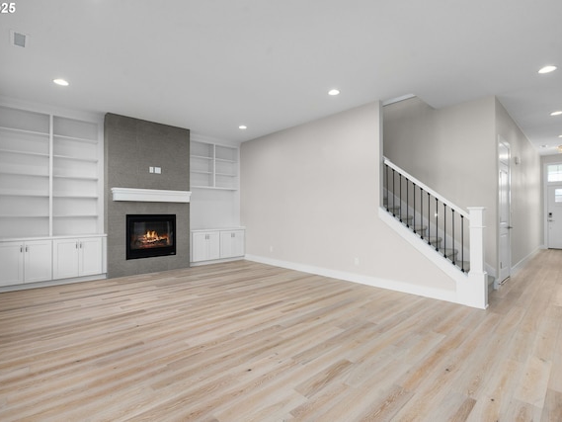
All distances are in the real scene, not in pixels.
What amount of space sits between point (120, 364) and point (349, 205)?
3.88 m

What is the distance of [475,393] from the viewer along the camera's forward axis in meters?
1.93

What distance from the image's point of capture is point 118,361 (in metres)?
2.40

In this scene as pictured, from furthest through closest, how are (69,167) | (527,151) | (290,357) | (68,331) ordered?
(527,151) → (69,167) → (68,331) → (290,357)

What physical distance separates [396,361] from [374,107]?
12.2 ft

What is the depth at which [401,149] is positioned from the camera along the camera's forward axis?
218 inches

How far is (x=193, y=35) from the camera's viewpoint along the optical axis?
9.85 ft

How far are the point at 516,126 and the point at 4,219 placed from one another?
360 inches

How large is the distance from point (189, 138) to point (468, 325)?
5792mm

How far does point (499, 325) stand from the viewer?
307cm

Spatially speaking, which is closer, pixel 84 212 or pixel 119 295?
pixel 119 295

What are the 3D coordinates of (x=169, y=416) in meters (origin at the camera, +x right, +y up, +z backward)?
(-0.63, -1.17, -1.74)

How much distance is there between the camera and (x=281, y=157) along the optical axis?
646cm

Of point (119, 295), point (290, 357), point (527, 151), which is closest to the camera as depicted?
point (290, 357)

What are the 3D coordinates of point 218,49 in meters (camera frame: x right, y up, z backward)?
(-0.67, 1.73, -3.27)

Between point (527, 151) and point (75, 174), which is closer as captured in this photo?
point (75, 174)

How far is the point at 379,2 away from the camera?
250 cm

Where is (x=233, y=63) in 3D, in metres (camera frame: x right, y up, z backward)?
(-0.55, 1.73, -3.57)

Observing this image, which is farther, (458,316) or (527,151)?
(527,151)

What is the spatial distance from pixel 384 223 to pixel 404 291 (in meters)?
1.02

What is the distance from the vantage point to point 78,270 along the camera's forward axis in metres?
5.07

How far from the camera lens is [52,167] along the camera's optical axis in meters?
5.19

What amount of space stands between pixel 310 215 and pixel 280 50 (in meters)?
3.18
